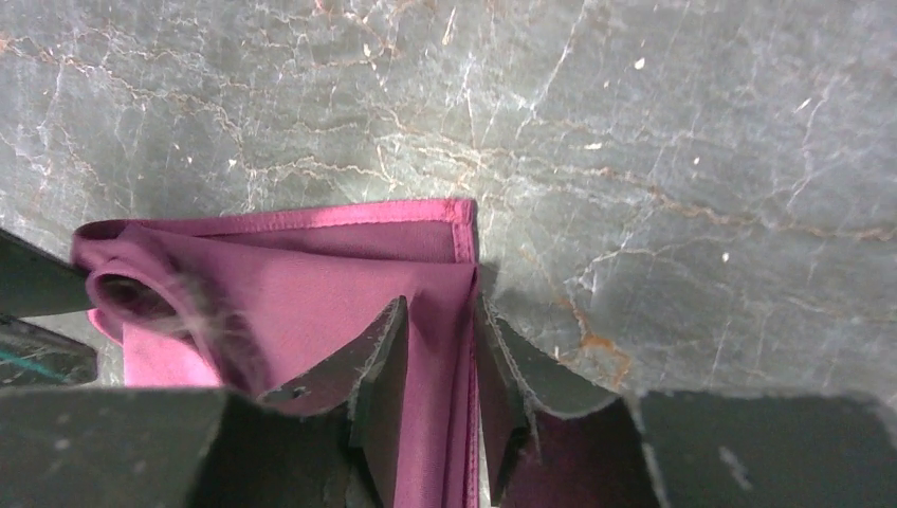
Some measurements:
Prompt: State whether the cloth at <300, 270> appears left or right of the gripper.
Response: Hmm, left.

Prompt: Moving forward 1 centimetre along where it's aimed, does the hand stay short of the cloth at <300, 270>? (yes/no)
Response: Yes.

